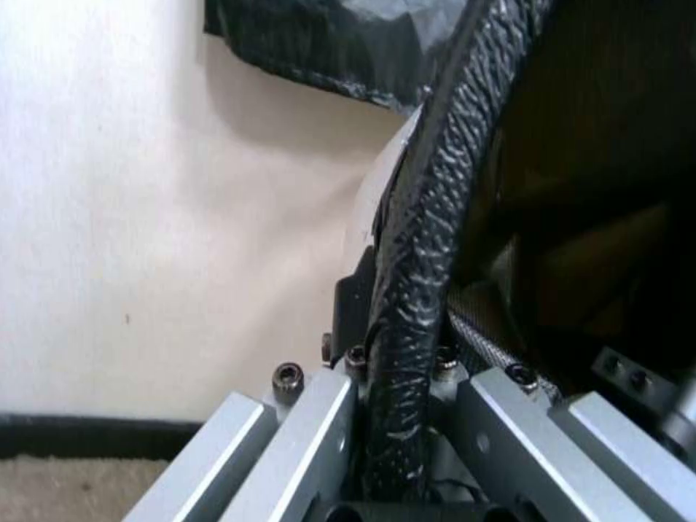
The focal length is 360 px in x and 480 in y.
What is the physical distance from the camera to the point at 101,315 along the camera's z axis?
0.382 m

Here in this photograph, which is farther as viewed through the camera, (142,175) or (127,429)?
(127,429)

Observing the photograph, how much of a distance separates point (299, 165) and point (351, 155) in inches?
2.19

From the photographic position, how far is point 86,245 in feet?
1.148

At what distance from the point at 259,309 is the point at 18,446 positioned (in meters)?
0.308

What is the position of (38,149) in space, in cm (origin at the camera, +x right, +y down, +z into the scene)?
(-27.4, -7.4, 31.0)

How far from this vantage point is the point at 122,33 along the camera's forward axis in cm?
29.0

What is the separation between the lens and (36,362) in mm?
387

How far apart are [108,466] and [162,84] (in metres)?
0.364

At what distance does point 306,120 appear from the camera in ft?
1.147

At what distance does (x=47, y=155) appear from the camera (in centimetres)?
31.3

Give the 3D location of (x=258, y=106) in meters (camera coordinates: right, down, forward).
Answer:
(-0.085, -0.109, 0.335)

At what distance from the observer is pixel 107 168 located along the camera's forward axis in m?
0.327

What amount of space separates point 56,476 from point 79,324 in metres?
0.155

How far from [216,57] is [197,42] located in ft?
0.056

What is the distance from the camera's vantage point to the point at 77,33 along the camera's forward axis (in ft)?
0.933

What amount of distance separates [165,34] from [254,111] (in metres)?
0.086

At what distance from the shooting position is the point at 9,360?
38.0 centimetres

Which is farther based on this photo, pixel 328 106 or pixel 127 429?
pixel 127 429

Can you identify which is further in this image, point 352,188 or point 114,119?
point 352,188

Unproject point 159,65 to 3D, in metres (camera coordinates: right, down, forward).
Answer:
(-0.163, -0.127, 0.305)
